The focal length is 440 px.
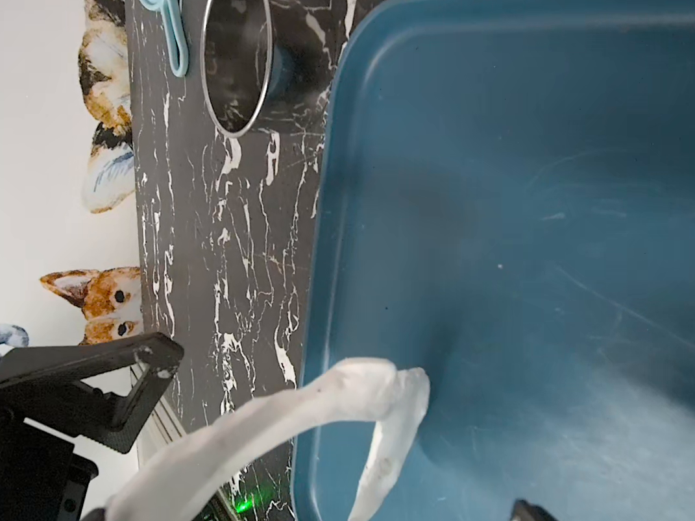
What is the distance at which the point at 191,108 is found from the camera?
0.35 metres

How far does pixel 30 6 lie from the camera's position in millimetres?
455

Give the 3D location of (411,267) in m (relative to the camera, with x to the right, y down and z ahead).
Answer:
(0.025, 0.003, 0.182)

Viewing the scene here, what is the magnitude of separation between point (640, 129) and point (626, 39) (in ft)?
0.07

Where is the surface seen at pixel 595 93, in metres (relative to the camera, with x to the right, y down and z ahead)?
(0.067, -0.042, 0.126)

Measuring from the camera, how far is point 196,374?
41.3 cm

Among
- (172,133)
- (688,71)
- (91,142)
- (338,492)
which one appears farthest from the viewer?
(91,142)

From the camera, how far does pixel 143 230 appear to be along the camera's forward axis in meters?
0.50

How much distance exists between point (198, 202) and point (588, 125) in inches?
11.78

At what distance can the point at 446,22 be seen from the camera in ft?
0.52

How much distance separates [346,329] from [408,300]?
0.155 feet

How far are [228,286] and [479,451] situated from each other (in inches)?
8.85

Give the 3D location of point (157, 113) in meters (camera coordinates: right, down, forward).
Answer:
(-0.184, -0.131, 0.413)

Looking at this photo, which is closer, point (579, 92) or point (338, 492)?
point (579, 92)

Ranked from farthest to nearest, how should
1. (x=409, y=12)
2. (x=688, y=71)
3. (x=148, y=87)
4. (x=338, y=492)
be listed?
(x=148, y=87) → (x=338, y=492) → (x=409, y=12) → (x=688, y=71)

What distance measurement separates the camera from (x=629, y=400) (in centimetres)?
12.6

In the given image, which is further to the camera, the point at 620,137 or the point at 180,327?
the point at 180,327

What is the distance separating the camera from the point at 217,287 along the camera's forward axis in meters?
0.35

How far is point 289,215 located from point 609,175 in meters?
0.17

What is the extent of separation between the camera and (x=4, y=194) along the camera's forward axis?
19.06 inches

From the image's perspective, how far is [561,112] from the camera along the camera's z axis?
13.3cm

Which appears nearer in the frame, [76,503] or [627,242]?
[627,242]

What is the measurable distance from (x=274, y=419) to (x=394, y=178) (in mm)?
106
